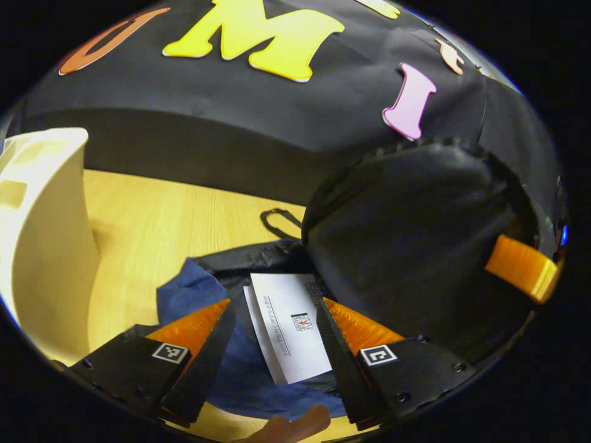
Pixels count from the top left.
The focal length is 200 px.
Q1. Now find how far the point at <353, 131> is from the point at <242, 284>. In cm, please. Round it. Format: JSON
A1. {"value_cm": 47}

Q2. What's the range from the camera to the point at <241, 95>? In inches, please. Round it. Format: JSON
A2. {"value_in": 13}

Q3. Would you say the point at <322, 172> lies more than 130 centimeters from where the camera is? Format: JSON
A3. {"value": false}

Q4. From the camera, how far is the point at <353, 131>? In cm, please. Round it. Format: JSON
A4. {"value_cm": 45}

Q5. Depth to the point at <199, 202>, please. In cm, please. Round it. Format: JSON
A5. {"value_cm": 40}

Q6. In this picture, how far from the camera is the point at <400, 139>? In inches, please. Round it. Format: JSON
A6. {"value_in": 19}

